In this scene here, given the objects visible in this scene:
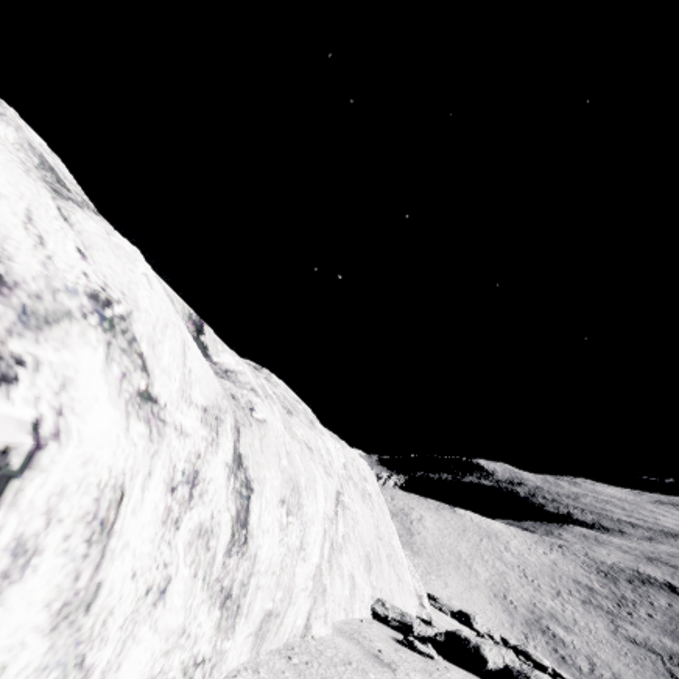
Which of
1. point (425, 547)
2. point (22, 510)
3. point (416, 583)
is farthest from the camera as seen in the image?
point (425, 547)

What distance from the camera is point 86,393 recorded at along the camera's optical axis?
2096 millimetres

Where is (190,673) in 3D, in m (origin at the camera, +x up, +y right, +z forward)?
(-1.94, -0.87, 3.13)

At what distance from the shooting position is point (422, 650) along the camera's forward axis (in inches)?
301

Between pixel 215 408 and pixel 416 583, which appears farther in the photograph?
pixel 416 583

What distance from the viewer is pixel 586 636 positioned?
192 ft

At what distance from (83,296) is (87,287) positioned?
70mm

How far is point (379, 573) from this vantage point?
32.2 feet

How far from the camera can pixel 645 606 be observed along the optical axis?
71.2 meters

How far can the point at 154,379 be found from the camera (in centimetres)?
263

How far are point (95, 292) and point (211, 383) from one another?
132 centimetres

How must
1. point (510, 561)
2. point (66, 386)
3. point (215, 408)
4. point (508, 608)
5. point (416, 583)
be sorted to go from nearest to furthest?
point (66, 386) → point (215, 408) → point (416, 583) → point (508, 608) → point (510, 561)

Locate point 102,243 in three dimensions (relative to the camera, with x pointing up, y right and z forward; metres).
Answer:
(0.56, -1.35, 2.84)

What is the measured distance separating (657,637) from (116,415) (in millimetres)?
79497

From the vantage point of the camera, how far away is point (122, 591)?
236 cm

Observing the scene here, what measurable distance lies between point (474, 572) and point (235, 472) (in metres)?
71.7

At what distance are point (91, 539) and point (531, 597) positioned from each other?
246 ft

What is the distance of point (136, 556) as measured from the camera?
244cm

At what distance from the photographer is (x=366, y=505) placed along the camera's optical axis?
35.0 ft

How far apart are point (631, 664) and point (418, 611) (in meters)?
57.8

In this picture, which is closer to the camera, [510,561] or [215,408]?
[215,408]

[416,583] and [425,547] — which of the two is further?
[425,547]

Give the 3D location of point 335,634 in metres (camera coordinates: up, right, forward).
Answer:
(-3.50, -0.04, 6.31)
